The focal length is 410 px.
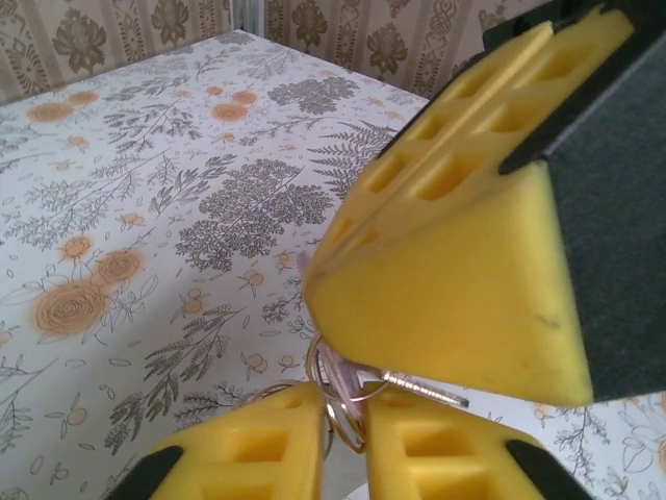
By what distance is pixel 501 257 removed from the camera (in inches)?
1.82

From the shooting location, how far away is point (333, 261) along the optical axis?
2.48 inches

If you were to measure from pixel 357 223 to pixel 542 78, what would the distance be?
36 mm

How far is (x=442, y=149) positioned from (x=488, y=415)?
0.758 ft

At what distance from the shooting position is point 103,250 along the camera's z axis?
302 millimetres

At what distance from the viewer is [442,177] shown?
63 mm

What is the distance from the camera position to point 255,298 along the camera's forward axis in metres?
0.289

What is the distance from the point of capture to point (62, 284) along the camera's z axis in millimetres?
276

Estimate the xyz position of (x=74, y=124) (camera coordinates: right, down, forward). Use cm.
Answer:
(-26.7, -12.9, 40.9)

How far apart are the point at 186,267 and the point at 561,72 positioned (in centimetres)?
28.3

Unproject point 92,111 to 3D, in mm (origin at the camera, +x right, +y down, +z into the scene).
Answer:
(-262, -149, 430)

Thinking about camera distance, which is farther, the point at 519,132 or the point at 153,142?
the point at 153,142

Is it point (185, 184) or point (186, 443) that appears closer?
point (186, 443)

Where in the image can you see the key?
(416, 389)

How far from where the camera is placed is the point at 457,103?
0.077 m

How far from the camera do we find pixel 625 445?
0.246 m

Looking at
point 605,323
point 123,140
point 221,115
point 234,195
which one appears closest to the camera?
point 605,323

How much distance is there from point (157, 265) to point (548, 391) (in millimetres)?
294
